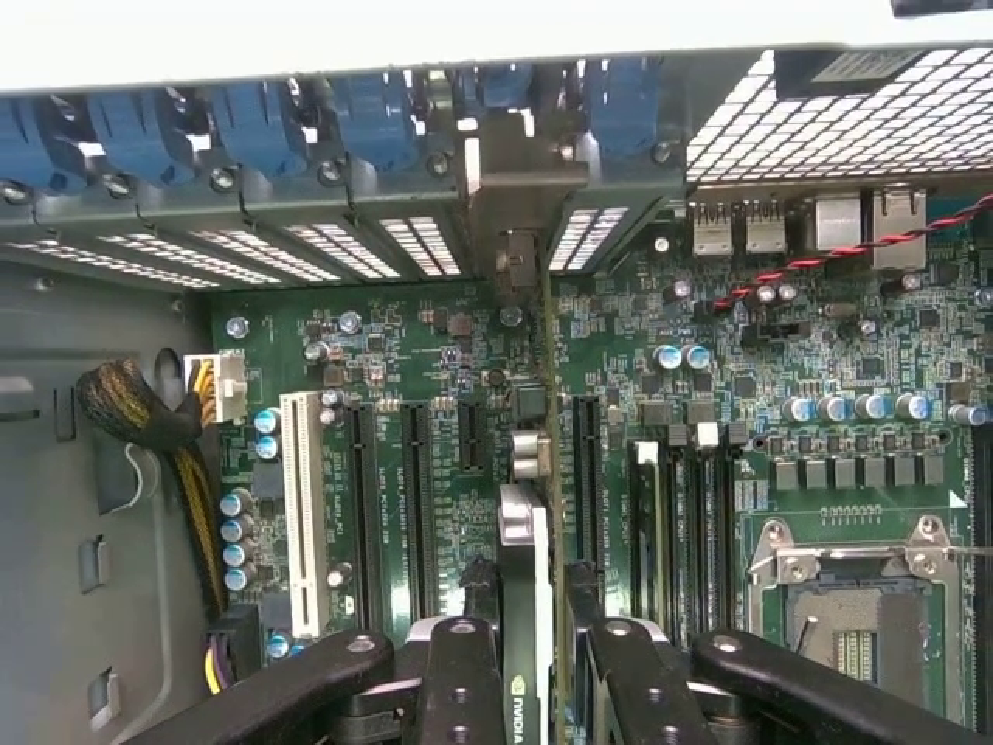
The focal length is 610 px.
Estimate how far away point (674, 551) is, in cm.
22.2
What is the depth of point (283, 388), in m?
0.226
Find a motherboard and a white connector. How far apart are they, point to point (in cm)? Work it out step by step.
Motherboard: at (764, 461), depth ~ 22.1 cm
White connector: at (228, 363), depth ~ 21.3 cm
Offset in the image plane ~ 19.4 cm
Depth offset = 22.1 - 21.3 = 0.8 cm
Distance = sqrt(offset in the image plane**2 + depth offset**2) = sqrt(19.4**2 + 0.8**2) = 19.4 cm
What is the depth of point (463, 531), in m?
0.225
